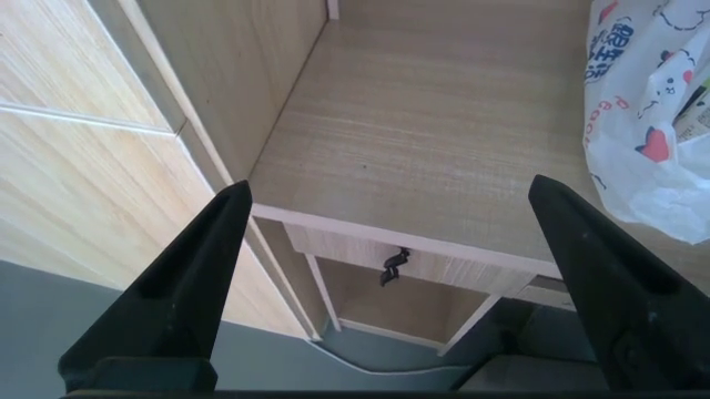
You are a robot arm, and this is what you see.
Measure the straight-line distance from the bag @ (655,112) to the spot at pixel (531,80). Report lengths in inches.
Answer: 6.3
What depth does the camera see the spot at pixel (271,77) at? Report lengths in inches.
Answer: 14.6
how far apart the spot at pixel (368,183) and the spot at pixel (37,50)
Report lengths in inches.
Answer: 10.2
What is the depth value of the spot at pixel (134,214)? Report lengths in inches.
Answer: 16.0
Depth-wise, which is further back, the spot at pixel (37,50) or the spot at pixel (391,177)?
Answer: spot at pixel (391,177)
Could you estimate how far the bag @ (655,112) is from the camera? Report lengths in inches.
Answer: 11.4
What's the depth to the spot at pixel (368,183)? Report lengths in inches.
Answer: 14.0
